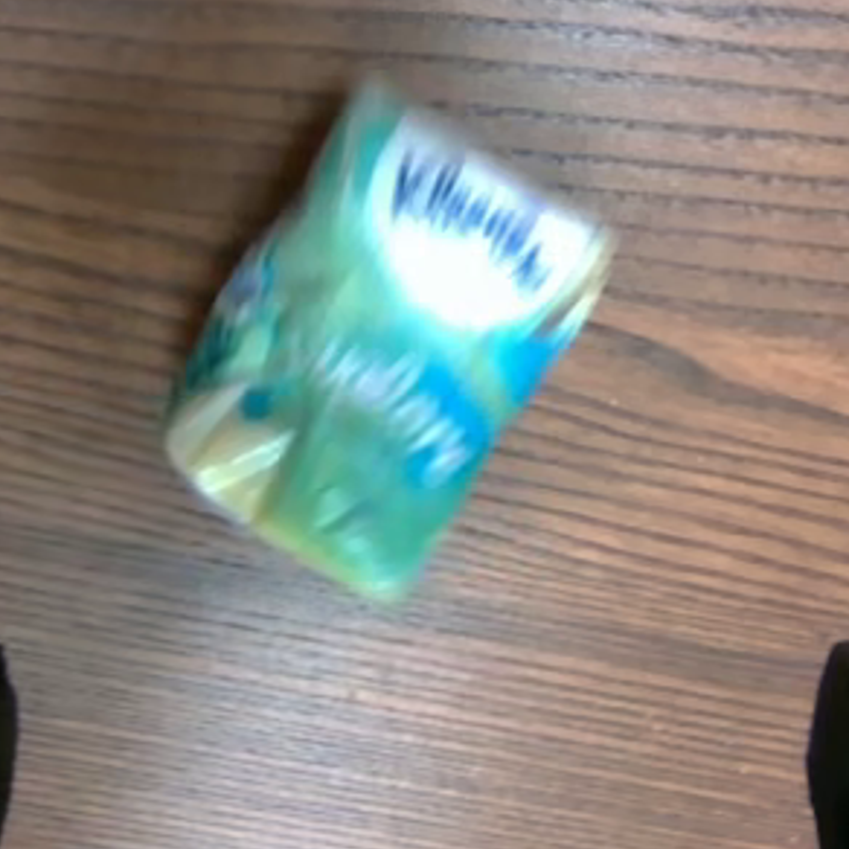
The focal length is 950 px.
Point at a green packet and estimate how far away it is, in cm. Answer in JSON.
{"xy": [408, 300], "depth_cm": 15.0}
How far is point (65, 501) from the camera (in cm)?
19.8
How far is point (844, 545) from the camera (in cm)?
20.5
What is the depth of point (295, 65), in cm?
16.9
